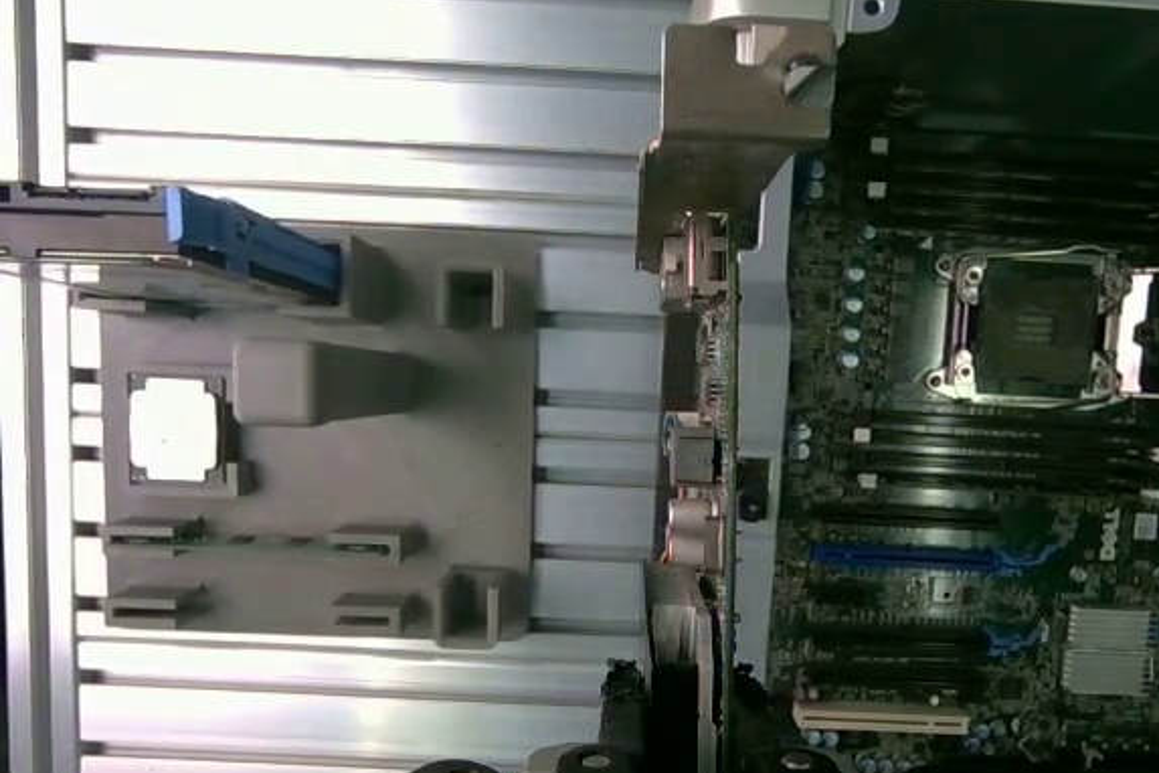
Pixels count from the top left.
**Does dragging the CPU socket rightward take it away from the middle of the image?**
Yes

**If something struck the CPU socket on its right as seen in the photo, would the CPU socket move toward the middle or the edge of the frame?**
The middle

